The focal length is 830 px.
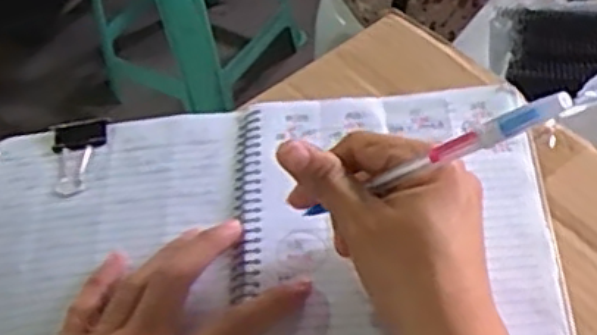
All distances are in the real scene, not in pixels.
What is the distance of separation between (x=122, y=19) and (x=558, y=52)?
2.063 meters

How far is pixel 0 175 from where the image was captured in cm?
49.2

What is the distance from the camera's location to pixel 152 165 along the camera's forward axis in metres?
0.474

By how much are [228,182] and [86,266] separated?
86 mm

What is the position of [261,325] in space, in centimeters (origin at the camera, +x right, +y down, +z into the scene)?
(-1.7, 7.3, 38.8)

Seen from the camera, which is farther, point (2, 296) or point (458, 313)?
point (2, 296)

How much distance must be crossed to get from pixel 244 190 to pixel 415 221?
130mm

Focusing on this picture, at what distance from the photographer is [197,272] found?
40.9cm

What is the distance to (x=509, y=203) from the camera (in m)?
0.432

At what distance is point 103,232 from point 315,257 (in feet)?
0.382

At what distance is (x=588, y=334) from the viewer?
394 mm

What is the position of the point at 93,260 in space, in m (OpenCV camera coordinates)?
(-0.107, 0.049, 0.441)

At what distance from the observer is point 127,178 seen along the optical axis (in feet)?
1.548

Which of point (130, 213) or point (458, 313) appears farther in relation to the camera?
point (130, 213)

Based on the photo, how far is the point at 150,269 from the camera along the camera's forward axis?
1.322ft

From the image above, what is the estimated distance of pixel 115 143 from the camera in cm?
49.4

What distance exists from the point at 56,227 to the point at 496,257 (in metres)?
0.236

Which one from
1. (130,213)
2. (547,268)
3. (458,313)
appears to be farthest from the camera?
(130,213)

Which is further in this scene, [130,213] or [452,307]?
[130,213]

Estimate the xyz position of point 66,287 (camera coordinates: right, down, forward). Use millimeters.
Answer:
(-118, 61, 431)

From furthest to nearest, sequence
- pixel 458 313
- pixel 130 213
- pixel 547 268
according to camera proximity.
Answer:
1. pixel 130 213
2. pixel 547 268
3. pixel 458 313

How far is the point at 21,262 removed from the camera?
453 millimetres
